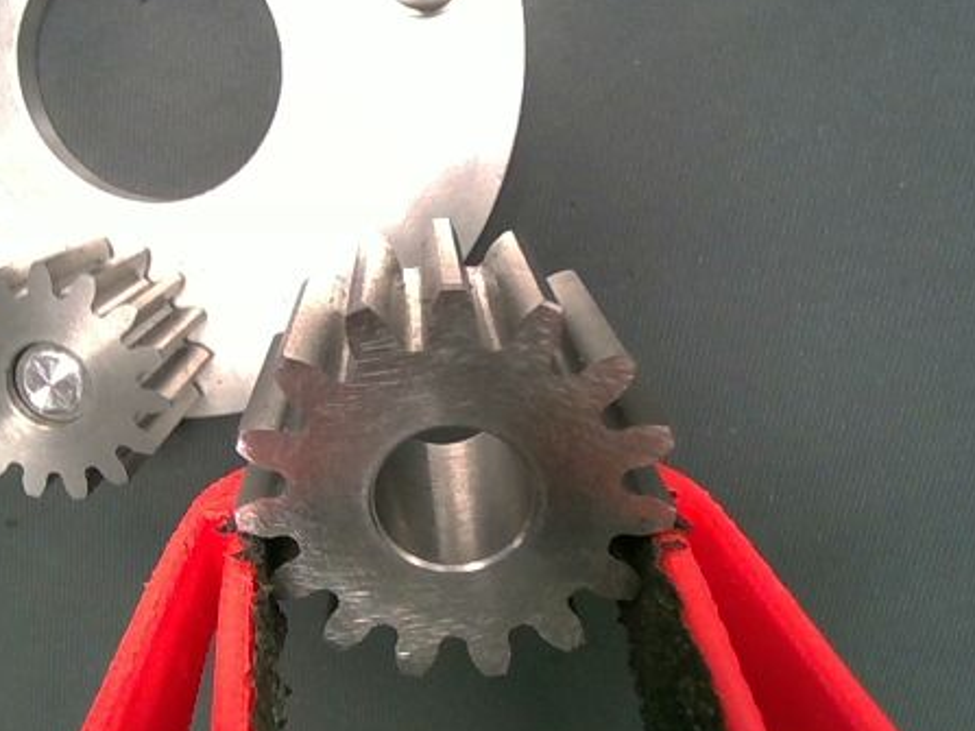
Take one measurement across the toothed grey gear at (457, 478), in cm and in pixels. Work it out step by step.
Real size ≈ 4.6 cm
Endpoints: (332, 279), (564, 649)
Apparent size = √((564 - 332)² + (649 - 279)²) = 437 px
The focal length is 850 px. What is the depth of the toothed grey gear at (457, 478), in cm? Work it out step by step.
Depth = focal length · real size / apparent size = 850 · 4.6 / 437 = 8.9 cm
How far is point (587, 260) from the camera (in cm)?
16.0
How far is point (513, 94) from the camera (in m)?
0.146
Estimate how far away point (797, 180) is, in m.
0.154
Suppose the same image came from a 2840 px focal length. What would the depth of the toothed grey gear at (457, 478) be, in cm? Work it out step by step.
Depth = focal length · real size / apparent size = 2840 · 4.6 / 437 = 29.9 cm
